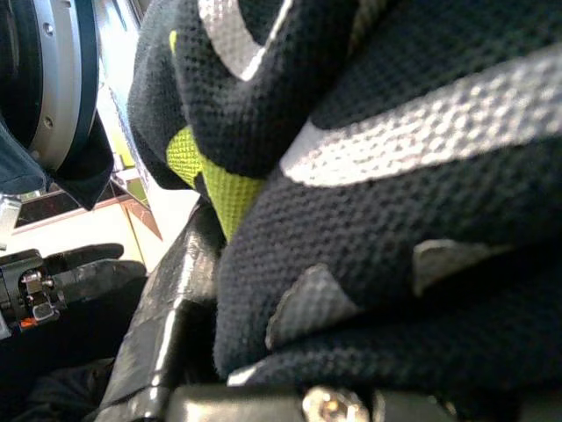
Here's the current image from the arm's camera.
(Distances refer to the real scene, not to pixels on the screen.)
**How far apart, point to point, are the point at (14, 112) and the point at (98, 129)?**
It comes to 3.0 inches.

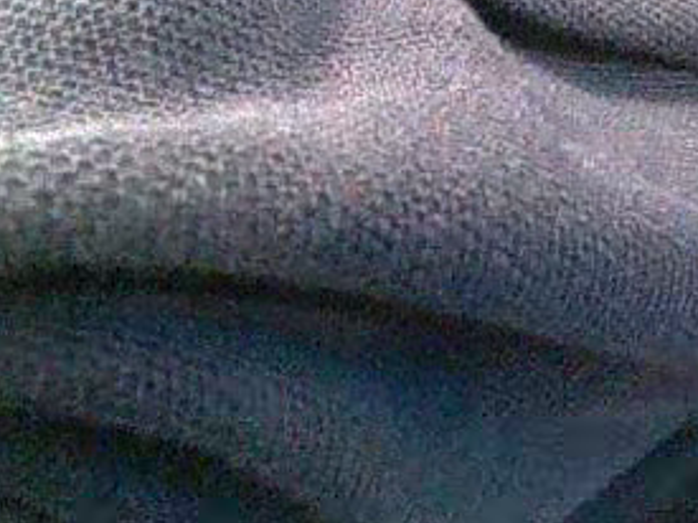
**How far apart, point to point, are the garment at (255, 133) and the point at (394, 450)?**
It comes to 0.9 inches.

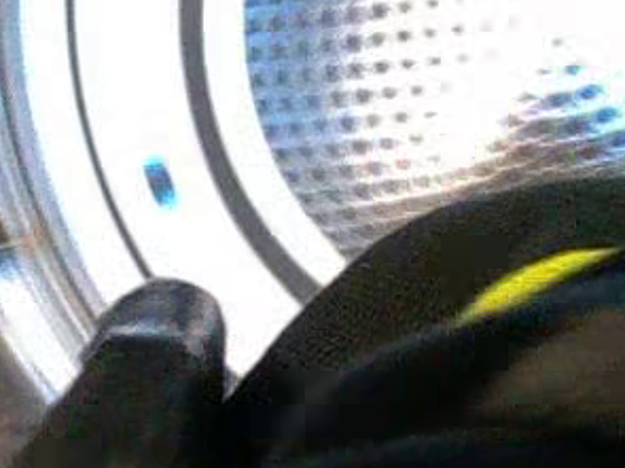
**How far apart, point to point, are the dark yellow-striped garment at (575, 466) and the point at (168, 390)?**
It comes to 1.3 inches.

